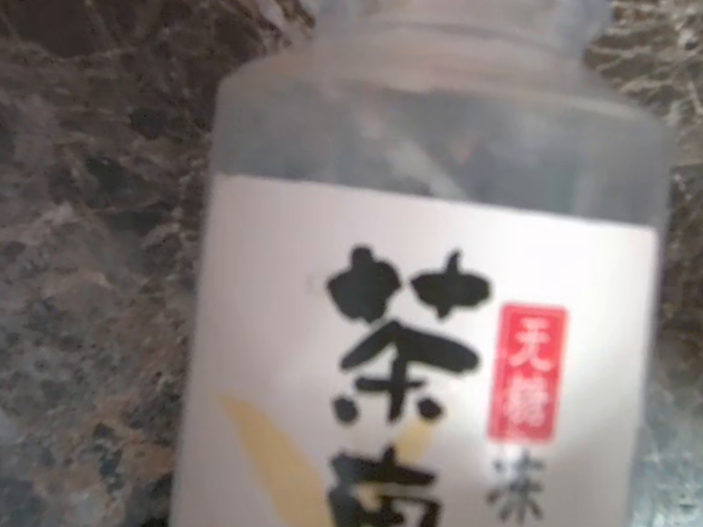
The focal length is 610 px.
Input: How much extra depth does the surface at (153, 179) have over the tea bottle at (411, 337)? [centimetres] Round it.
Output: 5 centimetres
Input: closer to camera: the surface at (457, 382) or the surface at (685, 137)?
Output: The surface at (457, 382)
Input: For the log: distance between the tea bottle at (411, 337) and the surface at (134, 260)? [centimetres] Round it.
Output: 7 centimetres
